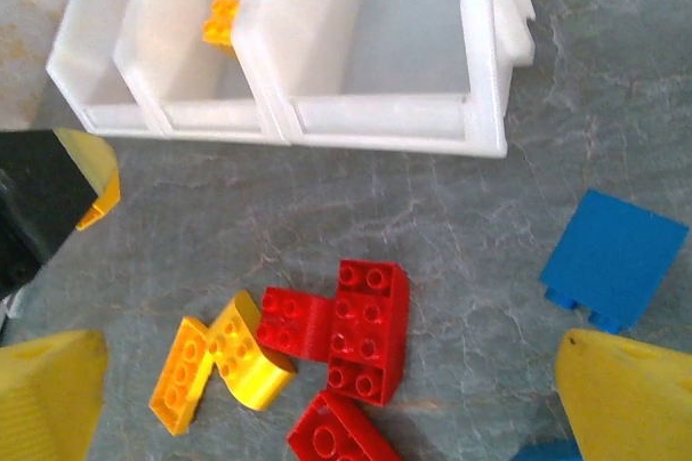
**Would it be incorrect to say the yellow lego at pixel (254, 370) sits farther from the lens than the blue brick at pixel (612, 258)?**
No

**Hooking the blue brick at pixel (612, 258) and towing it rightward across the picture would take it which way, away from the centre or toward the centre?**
Away from the centre

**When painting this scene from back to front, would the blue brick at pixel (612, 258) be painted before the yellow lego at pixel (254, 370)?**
No

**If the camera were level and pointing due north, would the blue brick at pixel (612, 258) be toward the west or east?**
East

